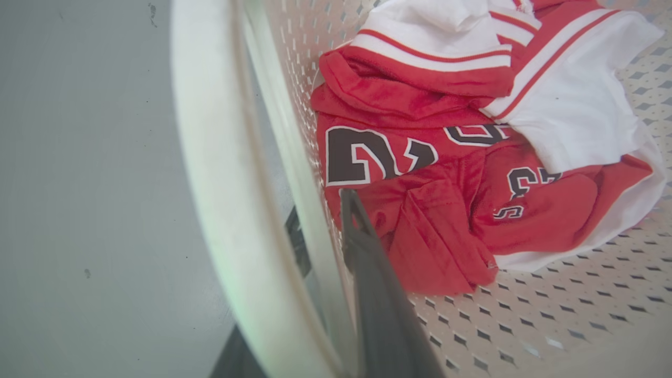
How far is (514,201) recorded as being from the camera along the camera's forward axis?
0.632ft

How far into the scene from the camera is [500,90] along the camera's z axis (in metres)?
0.174

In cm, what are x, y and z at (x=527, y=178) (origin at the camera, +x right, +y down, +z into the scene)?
(14.3, -0.2, 18.6)

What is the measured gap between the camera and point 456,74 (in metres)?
0.173

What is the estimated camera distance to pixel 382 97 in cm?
17.4

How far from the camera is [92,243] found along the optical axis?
246 millimetres

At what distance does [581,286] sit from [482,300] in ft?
0.232

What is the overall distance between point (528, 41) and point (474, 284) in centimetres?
18.1

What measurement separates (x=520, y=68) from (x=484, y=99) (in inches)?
1.37

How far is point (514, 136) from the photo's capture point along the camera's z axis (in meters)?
0.194

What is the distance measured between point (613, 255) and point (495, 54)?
178mm

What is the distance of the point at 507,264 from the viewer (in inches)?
7.64

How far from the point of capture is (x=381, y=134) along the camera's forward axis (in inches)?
7.14

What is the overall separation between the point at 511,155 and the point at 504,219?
5.0 cm

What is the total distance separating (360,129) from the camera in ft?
0.597

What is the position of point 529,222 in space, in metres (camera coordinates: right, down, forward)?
(0.145, 0.031, 0.187)

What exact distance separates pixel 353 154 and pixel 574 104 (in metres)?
0.164

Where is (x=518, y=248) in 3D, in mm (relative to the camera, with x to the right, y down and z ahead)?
(139, 51, 190)
